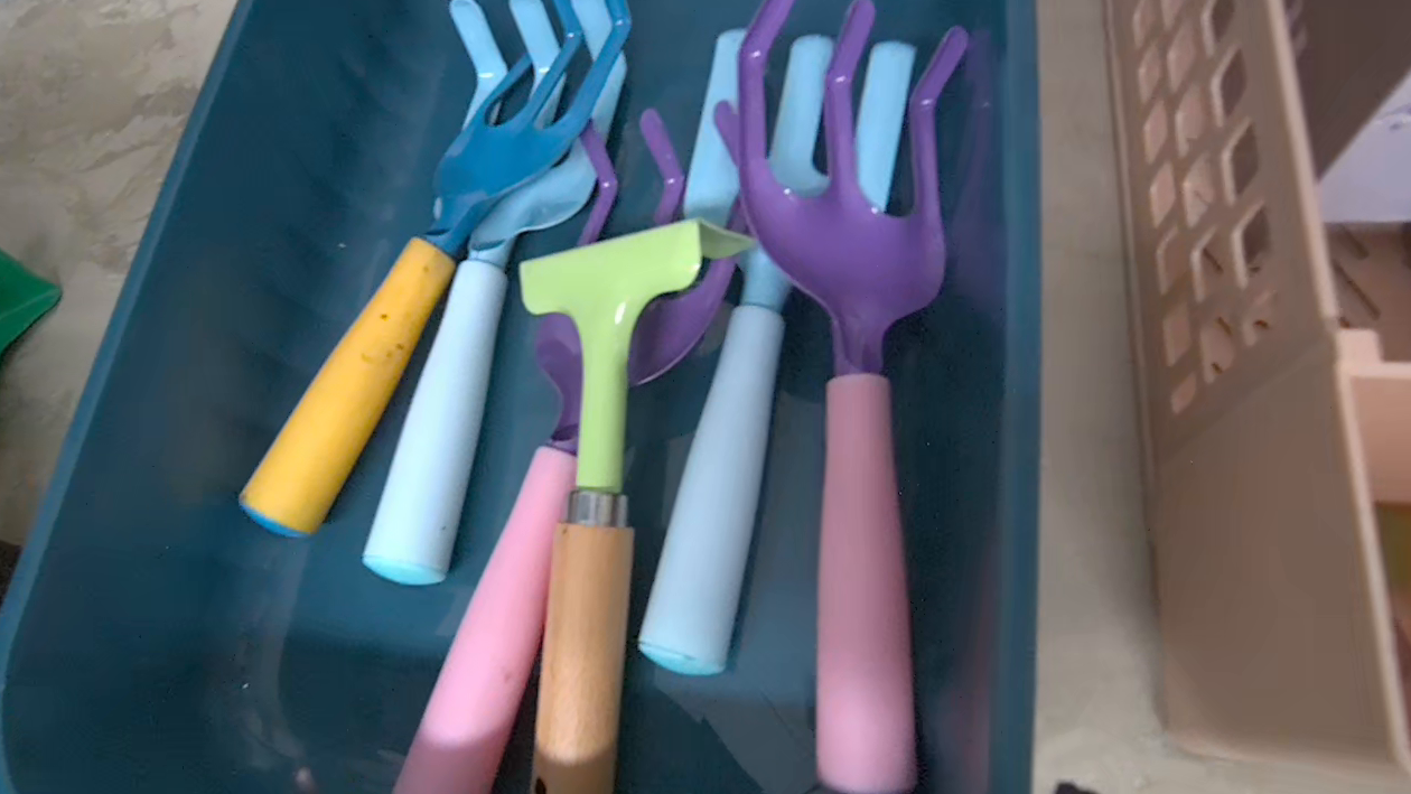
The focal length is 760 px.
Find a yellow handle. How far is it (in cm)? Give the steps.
Location: (305, 468)
Edge pixels: (271, 525), (434, 246)
Apparent size = √((434 − 271)² + (525 − 246)²) = 323 px
Real size ≈ 10.3 cm
Depth = focal length × real size ÷ apparent size = 760 × 10.3 ÷ 323 = 24.2 cm
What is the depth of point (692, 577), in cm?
21.0
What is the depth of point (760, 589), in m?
0.232
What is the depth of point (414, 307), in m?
0.265
